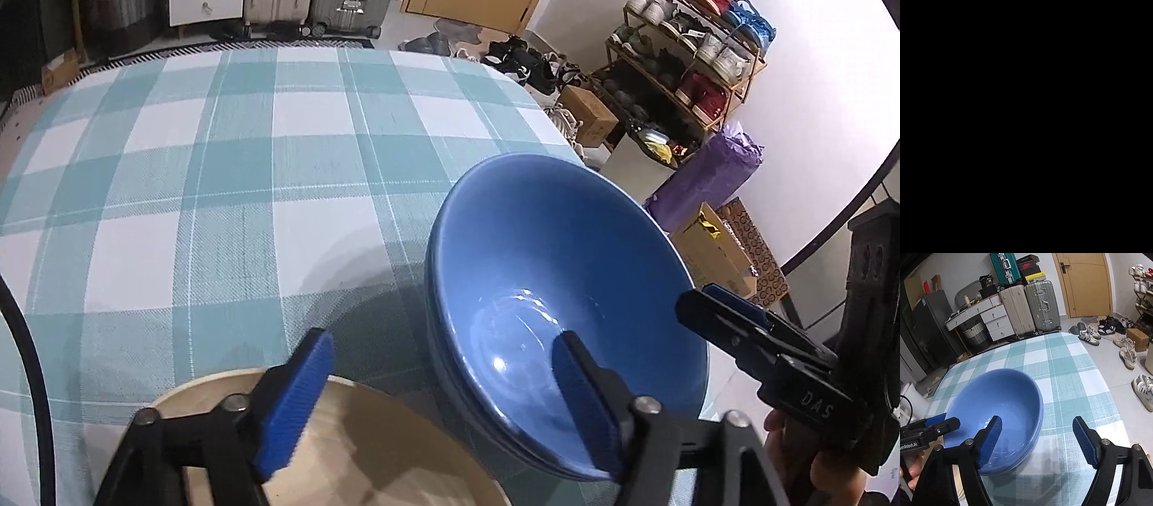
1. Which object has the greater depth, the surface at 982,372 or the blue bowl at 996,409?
The surface at 982,372
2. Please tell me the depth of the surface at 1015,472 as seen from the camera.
7.1 inches
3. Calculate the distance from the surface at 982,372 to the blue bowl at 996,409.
10.5 inches
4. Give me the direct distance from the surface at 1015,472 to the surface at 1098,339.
61.0 inches
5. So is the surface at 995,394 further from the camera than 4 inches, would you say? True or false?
True
